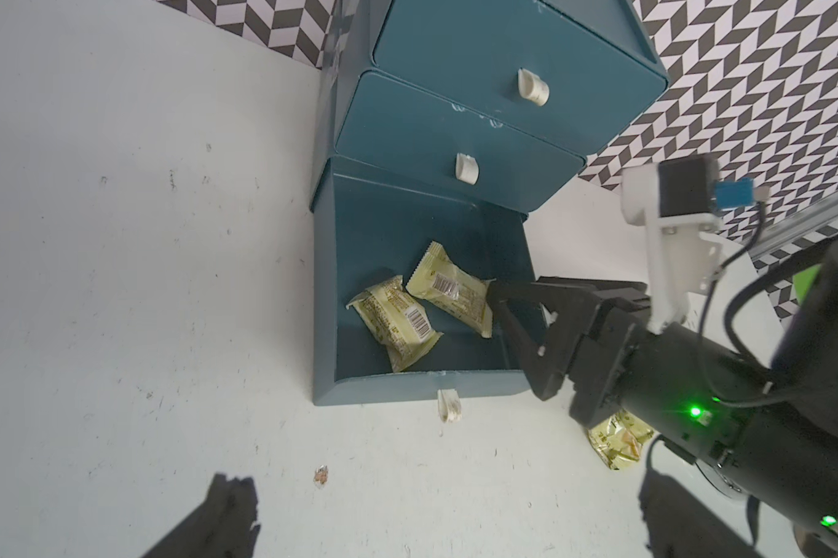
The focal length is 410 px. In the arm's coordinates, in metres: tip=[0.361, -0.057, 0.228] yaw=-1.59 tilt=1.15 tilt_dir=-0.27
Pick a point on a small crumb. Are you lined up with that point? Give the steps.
Small crumb: pixel (321, 473)
Spot straight below the gripper: (255, 529)
Error right in the picture ≈ 0.037 m
Error up in the picture ≈ 0.031 m
Picture right, in the arm's axes = (cos(yaw), sin(yaw)) = (cos(-1.59), sin(-1.59)) = (-0.019, -1.000)
Picture up, in the arm's axes = (-sin(yaw), cos(yaw)) = (1.000, -0.019)
Move = error right · picture right + error up · picture up = 0.037 · (-0.019, -1.000) + 0.031 · (1.000, -0.019) = (0.030, -0.038) m
Goal = tip + move = (0.361, -0.057) + (0.030, -0.038) = (0.391, -0.095) m
Distance to move = √(0.030² + (-0.038)²) = 0.048 m
Lined up (within 0.02 m)? 0.048 ≥ 0.02, so no
